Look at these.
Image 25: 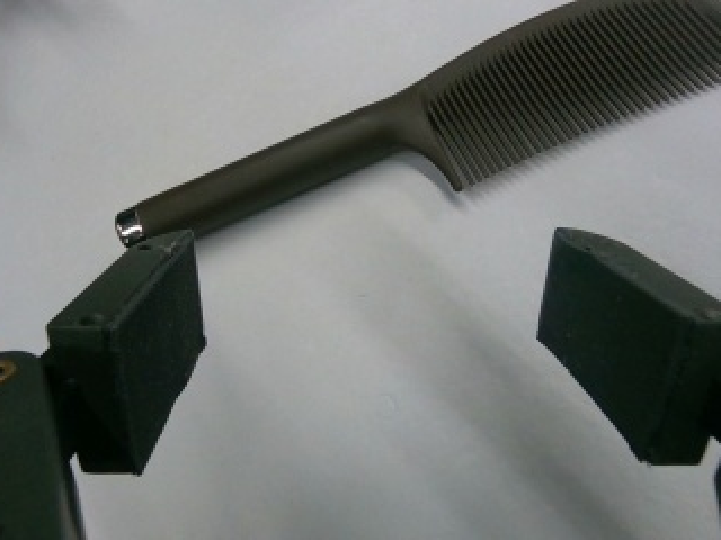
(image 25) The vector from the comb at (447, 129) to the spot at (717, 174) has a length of 3.1 inches.
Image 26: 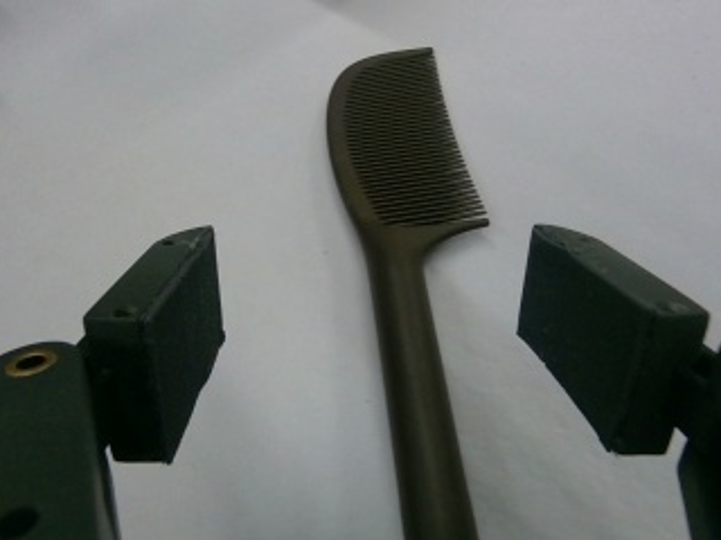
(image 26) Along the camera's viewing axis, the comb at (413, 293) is 6.4 inches out.
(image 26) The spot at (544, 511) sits 5.3 inches from the camera.
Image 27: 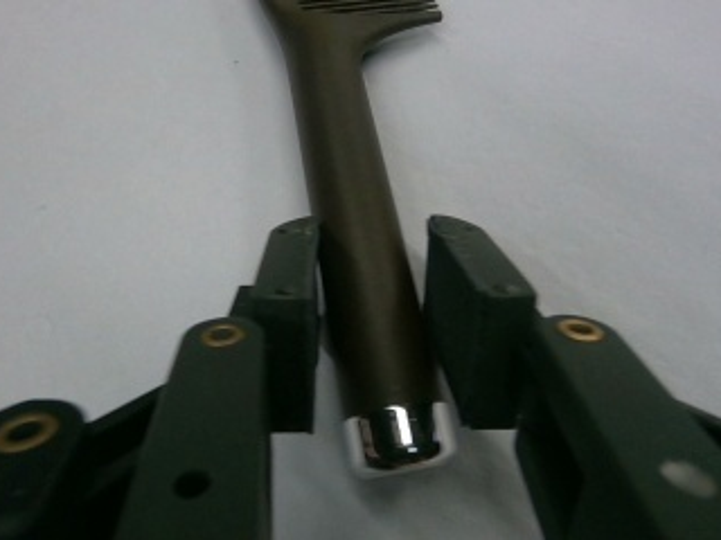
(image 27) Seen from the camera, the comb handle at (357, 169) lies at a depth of 4.0 inches.
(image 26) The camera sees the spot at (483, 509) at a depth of 5.4 inches.
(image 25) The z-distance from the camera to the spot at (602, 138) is 6.3 inches.
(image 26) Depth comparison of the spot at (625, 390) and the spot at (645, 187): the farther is the spot at (645, 187).
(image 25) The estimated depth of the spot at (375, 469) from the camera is 5.2 inches.
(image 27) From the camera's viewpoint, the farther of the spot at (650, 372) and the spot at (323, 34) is the spot at (323, 34).
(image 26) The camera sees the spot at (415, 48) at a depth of 9.2 inches.
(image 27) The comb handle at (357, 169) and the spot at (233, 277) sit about 1.5 inches from each other.
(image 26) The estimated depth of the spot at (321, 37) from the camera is 9.8 inches.
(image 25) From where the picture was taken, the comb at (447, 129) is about 6.6 inches away.
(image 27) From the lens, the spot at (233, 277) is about 4.5 inches away.
